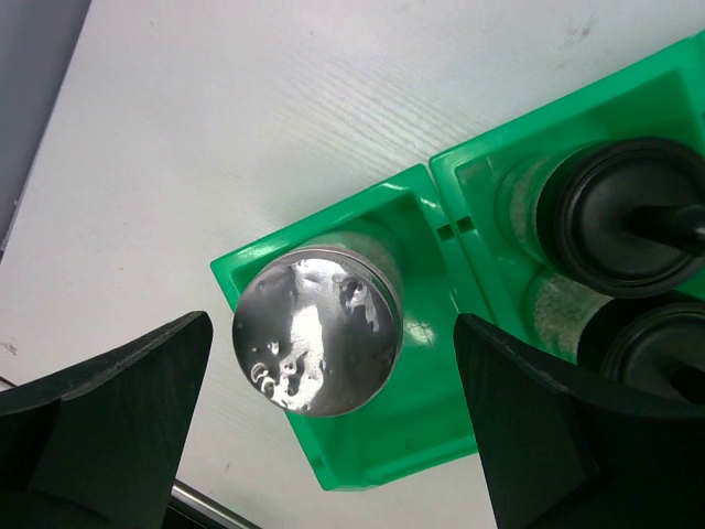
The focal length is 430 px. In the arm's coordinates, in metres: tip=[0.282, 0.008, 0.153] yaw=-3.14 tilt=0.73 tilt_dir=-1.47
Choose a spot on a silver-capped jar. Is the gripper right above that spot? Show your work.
Silver-capped jar: at (316, 325)
Where the gripper would land: (332, 320)
Error right in the image ≈ -0.004 m
Error up in the image ≈ 0.000 m
Image right, in the arm's axes = (cos(yaw), sin(yaw)) = (cos(-3.14), sin(-3.14)) = (-1.000, -0.002)
Image up, in the arm's axes = (-sin(yaw), cos(yaw)) = (0.002, -1.000)
Move = error right × image right + error up × image up = -0.004 × (-1.000, -0.002) + 0.000 × (0.002, -1.000) = (0.004, 0.000) m
Goal = tip + move = (0.282, 0.008) + (0.004, 0.000) = (0.286, 0.008) m
Distance to move = √(0.004² + 0.000²) = 0.004 m
Lined up (within 0.02 m)? 0.004 < 0.02, so yes
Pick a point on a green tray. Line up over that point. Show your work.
Green tray: at (464, 269)
Where the gripper would land: (332, 320)
Error right in the image ≈ 0.056 m
Error up in the image ≈ 0.009 m
Image right, in the arm's axes = (cos(yaw), sin(yaw)) = (cos(-3.14), sin(-3.14)) = (-1.000, -0.002)
Image up, in the arm's axes = (-sin(yaw), cos(yaw)) = (0.002, -1.000)
Move = error right × image right + error up × image up = 0.056 × (-1.000, -0.002) + 0.009 × (0.002, -1.000) = (-0.056, -0.009) m
Goal = tip + move = (0.282, 0.008) + (-0.056, -0.009) = (0.226, -0.001) m
Distance to move = √((-0.056)² + (-0.009)²) = 0.057 m
Lined up before moving (within 0.02 m)? 0.057 ≥ 0.02, so no
